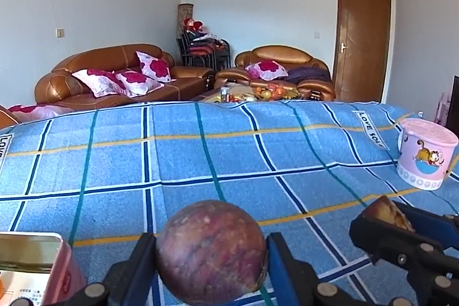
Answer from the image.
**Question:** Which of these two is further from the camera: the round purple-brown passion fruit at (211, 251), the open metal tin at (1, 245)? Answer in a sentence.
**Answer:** Checking the round purple-brown passion fruit at (211, 251) against the open metal tin at (1, 245), the farther from the camera turns out to be the open metal tin.

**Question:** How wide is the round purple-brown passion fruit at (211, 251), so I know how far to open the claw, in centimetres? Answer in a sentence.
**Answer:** The breadth of the round purple-brown passion fruit at (211, 251) is about 4.6 cm.

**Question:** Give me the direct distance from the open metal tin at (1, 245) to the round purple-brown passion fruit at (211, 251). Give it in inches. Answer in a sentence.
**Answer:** The segment joining the open metal tin at (1, 245) and the round purple-brown passion fruit at (211, 251) has a length of 7.3 in.

